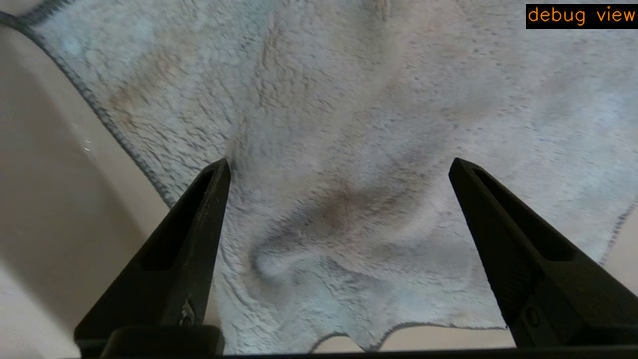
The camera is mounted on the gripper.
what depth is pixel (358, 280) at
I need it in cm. approximately 16.2 cm
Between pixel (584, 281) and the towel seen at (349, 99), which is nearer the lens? pixel (584, 281)
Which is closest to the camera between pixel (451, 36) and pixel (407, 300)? pixel (451, 36)
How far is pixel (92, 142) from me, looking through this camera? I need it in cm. approximately 14.0 cm
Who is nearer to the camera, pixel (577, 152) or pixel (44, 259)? pixel (44, 259)
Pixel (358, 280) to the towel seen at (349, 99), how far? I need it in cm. approximately 8.9 cm
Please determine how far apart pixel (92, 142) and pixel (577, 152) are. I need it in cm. approximately 21.6 cm
